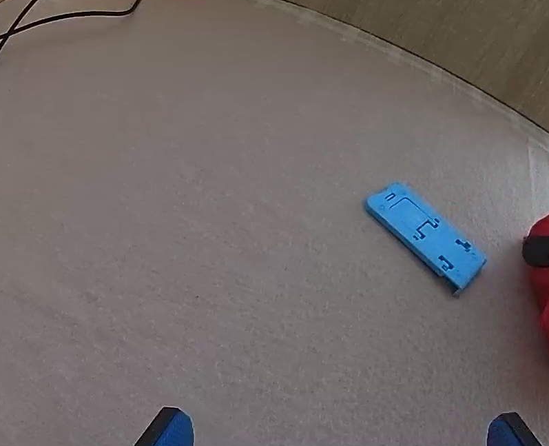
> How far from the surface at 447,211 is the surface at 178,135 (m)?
~0.179 m
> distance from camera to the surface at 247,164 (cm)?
Roughly 25.0 cm from the viewpoint.
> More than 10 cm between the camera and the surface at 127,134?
yes
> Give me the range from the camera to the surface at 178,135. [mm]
Looks like 254 mm.
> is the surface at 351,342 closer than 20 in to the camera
yes
